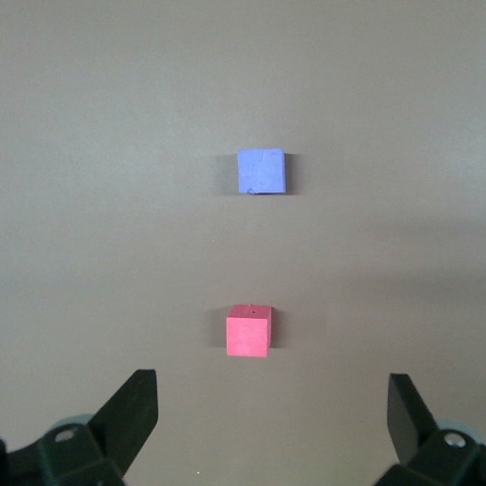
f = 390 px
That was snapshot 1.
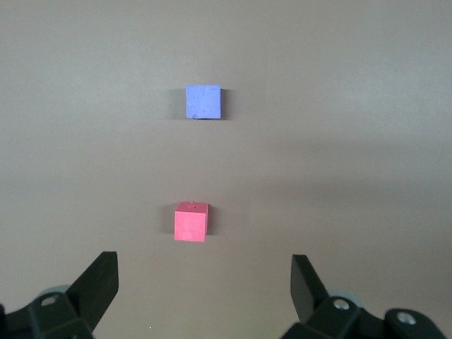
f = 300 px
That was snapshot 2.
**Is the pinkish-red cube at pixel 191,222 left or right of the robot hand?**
left

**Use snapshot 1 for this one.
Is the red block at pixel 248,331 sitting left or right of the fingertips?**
left

